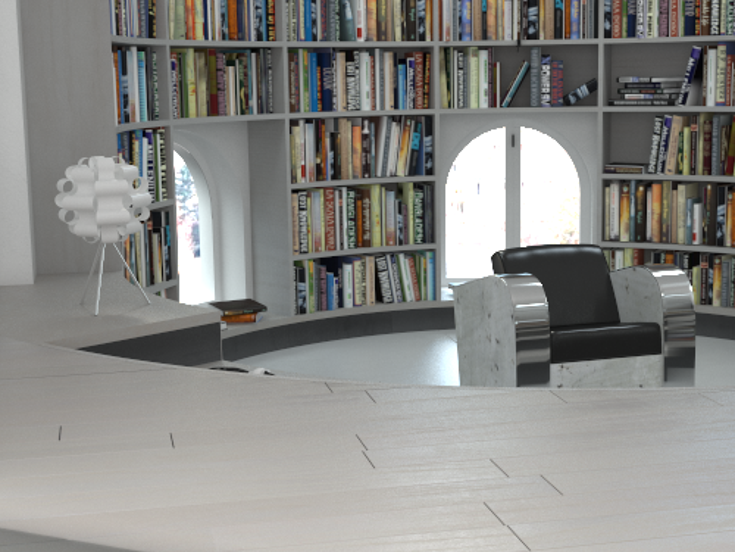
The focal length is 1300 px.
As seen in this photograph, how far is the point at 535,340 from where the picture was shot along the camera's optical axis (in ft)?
17.1

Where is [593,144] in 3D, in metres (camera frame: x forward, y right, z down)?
(7.76, 1.35, -0.78)

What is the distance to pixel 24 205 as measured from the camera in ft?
16.7

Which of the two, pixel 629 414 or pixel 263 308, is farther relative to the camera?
pixel 263 308

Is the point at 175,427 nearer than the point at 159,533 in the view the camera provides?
No

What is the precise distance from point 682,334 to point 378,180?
97.3 inches

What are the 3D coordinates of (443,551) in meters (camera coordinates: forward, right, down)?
(2.18, 0.13, 0.46)

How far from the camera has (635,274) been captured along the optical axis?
18.3ft

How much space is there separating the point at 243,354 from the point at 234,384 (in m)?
3.58

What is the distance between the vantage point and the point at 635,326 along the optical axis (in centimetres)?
539

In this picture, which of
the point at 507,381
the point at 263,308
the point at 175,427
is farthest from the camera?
the point at 263,308

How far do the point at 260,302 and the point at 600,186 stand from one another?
6.72 feet

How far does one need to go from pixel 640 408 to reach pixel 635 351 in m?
2.35

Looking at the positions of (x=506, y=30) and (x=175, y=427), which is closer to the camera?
(x=175, y=427)

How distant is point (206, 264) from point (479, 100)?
10857mm

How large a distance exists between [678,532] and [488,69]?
5513 mm

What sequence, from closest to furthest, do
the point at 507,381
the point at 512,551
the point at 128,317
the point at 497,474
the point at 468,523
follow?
1. the point at 512,551
2. the point at 468,523
3. the point at 497,474
4. the point at 128,317
5. the point at 507,381

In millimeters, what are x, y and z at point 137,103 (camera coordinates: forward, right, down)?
(6071, -1063, -796)

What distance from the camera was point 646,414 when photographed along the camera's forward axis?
119 inches

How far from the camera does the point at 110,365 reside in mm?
3649

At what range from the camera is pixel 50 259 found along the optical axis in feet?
17.7

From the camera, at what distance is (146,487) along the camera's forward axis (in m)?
2.55

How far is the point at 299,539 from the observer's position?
2250 mm
